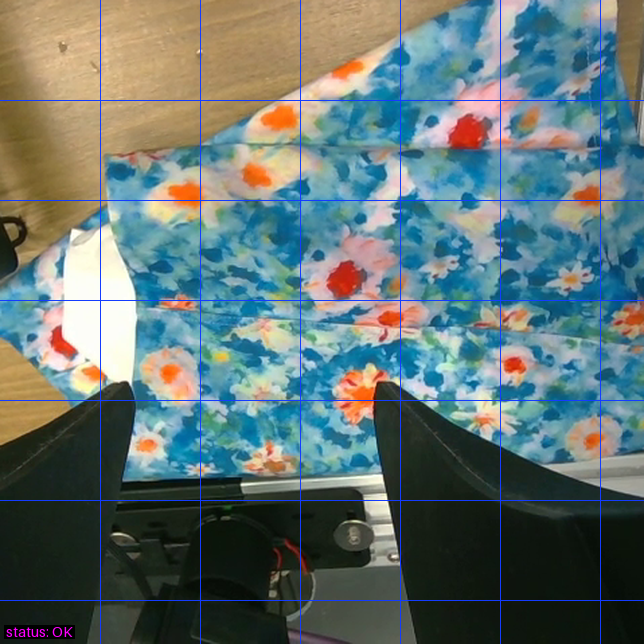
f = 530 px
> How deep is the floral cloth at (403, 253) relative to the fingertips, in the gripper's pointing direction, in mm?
131
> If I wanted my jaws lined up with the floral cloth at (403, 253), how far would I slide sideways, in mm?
right 78
